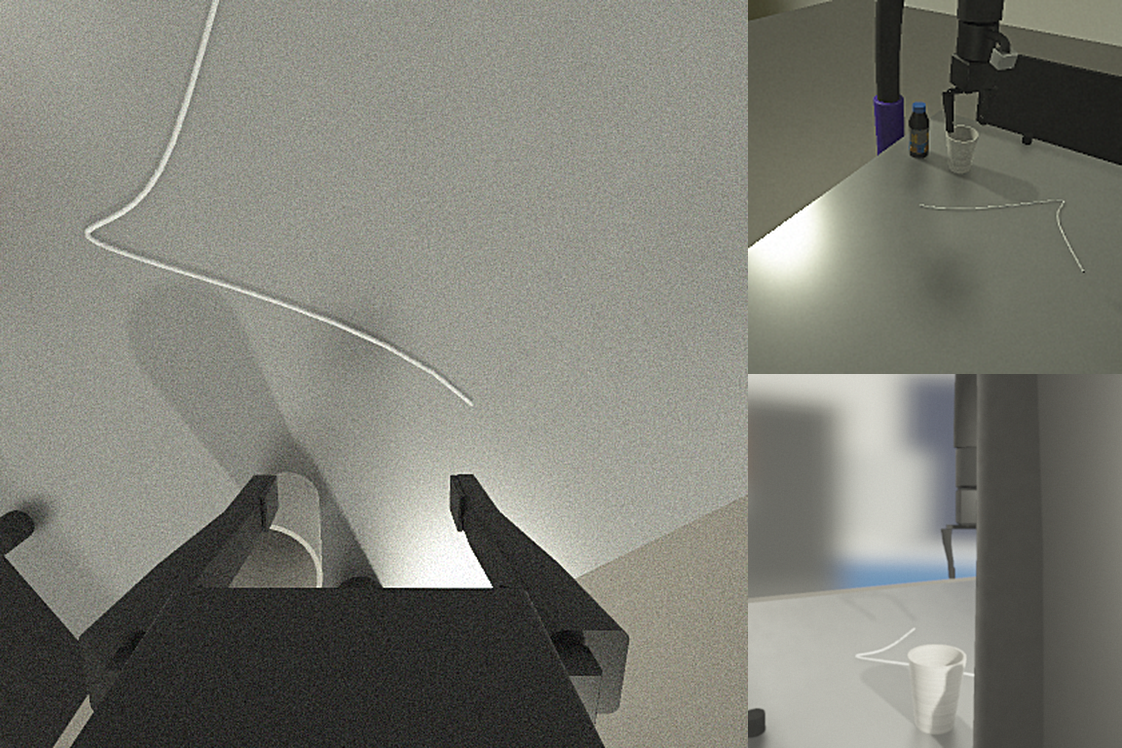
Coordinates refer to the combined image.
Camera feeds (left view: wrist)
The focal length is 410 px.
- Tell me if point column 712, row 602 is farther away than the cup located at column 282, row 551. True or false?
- true
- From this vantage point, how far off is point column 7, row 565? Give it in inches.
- 23.4 inches
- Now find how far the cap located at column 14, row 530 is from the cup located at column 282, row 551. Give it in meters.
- 0.205 meters
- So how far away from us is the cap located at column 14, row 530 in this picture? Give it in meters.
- 0.311 meters
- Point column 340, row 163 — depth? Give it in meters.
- 0.280 meters
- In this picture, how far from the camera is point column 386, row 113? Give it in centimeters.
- 27.4 centimeters
